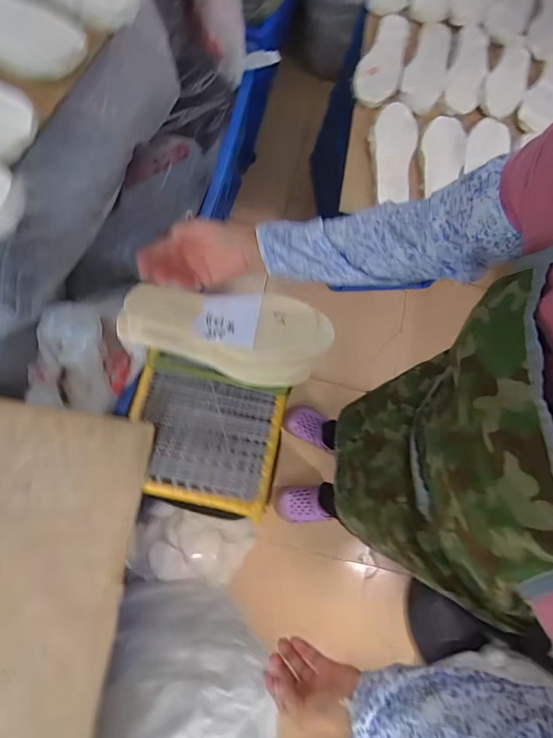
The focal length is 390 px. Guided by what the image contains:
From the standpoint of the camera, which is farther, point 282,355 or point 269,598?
point 269,598

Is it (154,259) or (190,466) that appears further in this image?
(190,466)

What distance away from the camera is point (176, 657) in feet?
2.606

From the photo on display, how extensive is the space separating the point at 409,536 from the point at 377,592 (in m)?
0.761

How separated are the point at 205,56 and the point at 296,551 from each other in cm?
128.1

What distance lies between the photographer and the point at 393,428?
660mm

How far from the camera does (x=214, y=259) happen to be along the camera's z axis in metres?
0.484

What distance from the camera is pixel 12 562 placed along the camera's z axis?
1.832 feet

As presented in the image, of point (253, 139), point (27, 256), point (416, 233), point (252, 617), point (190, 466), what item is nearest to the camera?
point (416, 233)

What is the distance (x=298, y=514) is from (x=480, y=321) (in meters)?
0.981

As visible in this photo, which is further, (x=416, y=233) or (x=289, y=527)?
(x=289, y=527)

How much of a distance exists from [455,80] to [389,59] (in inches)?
6.12

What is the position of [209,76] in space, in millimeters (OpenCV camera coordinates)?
(-148, -643, 799)

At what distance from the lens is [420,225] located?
412 millimetres

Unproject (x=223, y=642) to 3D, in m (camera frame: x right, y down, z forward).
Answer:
(-0.110, 0.544, 0.855)

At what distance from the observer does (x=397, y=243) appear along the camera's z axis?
422 millimetres

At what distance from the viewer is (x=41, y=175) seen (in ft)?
1.559

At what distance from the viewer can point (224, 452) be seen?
643mm

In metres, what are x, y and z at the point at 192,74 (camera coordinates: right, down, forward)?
(-0.178, -0.624, 0.769)

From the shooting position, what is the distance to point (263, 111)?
1303 millimetres

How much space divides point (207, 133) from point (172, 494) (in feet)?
2.552

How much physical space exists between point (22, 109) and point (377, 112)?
71.7 cm

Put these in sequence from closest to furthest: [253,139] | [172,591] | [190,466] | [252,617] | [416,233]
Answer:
[416,233] → [190,466] → [172,591] → [252,617] → [253,139]
